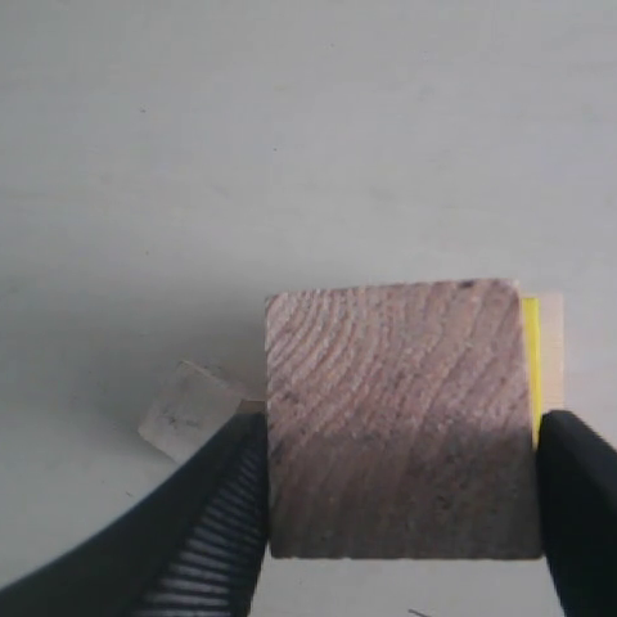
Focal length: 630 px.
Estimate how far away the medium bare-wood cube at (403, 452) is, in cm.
10.4
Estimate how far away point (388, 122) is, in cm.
34.7
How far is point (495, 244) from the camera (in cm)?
32.1
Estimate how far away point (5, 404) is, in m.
0.362
